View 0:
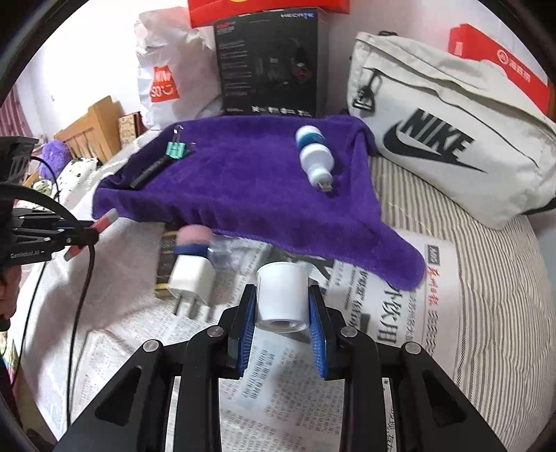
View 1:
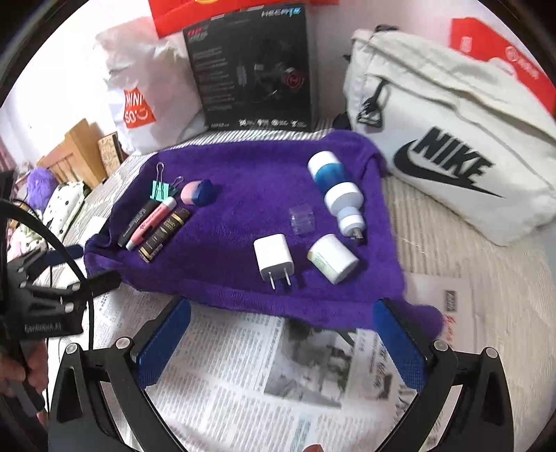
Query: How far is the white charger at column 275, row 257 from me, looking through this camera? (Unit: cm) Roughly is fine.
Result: 17
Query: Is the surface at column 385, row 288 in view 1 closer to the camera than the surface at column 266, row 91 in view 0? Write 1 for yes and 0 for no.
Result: 1
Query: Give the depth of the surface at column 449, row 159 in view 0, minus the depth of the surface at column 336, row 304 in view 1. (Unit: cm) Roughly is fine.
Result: 5
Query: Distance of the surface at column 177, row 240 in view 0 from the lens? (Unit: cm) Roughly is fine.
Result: 17
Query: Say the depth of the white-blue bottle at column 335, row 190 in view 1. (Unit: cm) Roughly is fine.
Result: 20
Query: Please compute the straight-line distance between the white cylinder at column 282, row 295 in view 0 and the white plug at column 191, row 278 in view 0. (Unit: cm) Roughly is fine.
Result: 7
